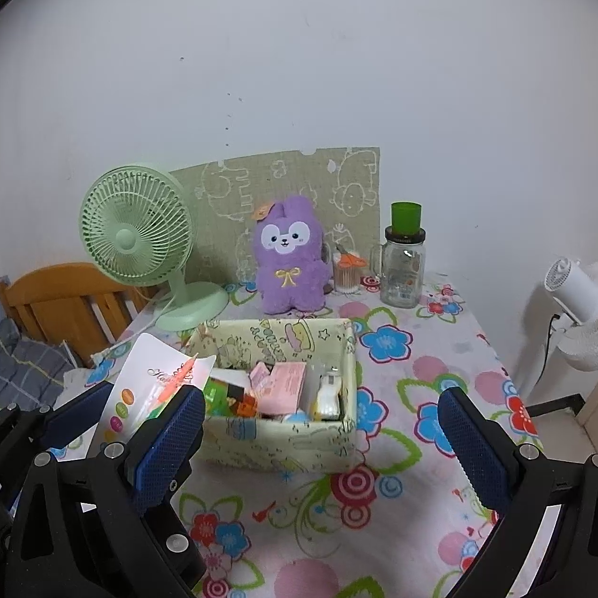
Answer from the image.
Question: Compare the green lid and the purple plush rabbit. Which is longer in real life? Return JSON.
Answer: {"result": "purple plush rabbit"}

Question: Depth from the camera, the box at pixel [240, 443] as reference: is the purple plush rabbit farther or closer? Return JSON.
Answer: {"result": "farther"}

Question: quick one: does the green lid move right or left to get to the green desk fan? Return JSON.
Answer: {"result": "left"}

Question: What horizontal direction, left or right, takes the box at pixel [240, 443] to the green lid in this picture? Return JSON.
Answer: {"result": "right"}

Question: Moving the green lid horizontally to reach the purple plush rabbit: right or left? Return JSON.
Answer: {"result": "left"}

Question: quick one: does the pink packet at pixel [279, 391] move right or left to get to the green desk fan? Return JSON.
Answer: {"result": "left"}

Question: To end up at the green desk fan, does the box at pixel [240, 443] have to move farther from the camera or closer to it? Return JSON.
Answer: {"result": "farther"}

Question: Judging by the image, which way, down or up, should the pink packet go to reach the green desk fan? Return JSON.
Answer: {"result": "up"}

